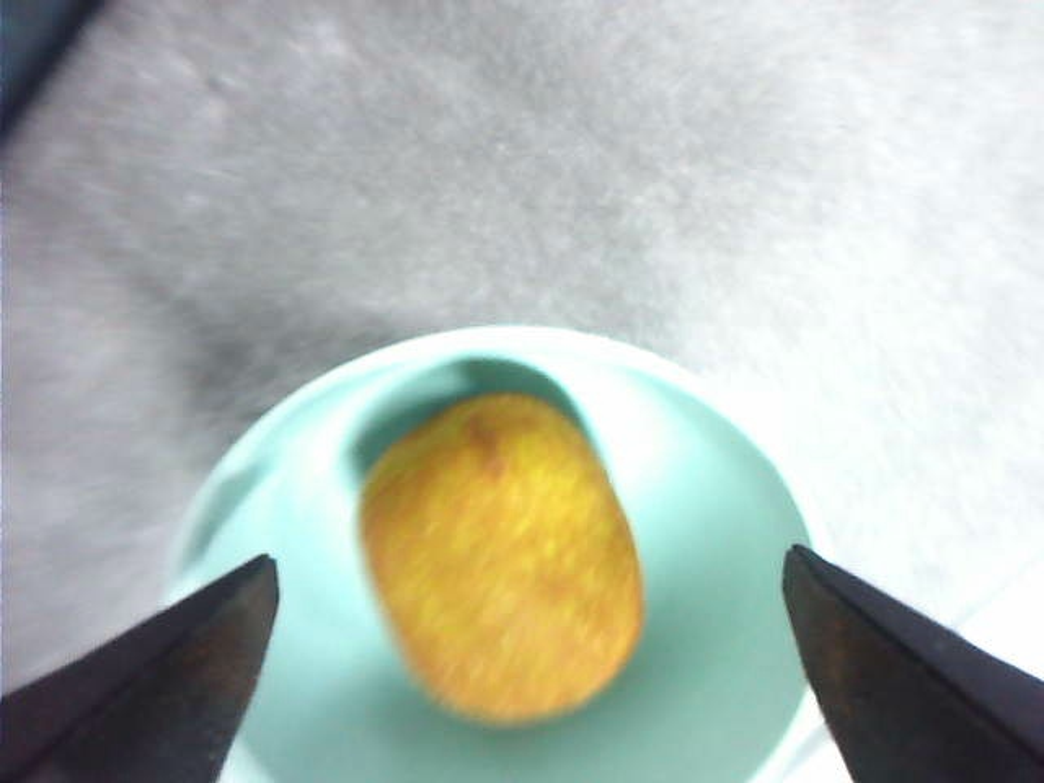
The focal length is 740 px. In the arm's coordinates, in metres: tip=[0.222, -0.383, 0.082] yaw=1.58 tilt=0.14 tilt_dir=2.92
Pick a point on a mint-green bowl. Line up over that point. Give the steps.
Mint-green bowl: at (702, 708)
Going straight down, the gripper lands at: (536, 523)
Offset right in the picture: about 0.035 m
Offset up in the picture: about -0.045 m
Picture right, in the arm's axes = (cos(yaw), sin(yaw)) = (cos(1.58), sin(1.58)) = (-0.009, 1.000)
Picture up, in the arm's axes = (-sin(yaw), cos(yaw)) = (-1.000, -0.009)
Move = offset right * picture right + offset up * picture up = 0.035 * (-0.009, 1.000) + (-0.045) * (-1.000, -0.009) = (0.045, 0.035) m
New position = tip + move = (0.222, -0.383) + (0.045, 0.035) = (0.267, -0.348) m
Distance to move = sqrt(0.045^2 + 0.035^2) = 0.057 m
Lined up before moving (within 0.02 m)? 0.057 >= 0.02, so no
